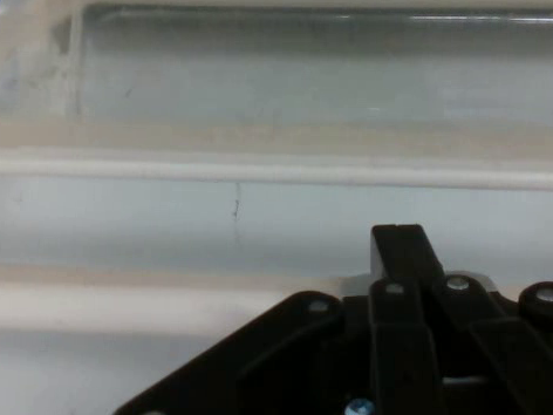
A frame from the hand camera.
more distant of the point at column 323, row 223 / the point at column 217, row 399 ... The point at column 323, row 223.
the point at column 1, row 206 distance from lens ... 41.5 centimetres.
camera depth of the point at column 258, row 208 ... 40.1 centimetres.
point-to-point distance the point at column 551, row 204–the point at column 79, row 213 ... 26.3 centimetres.
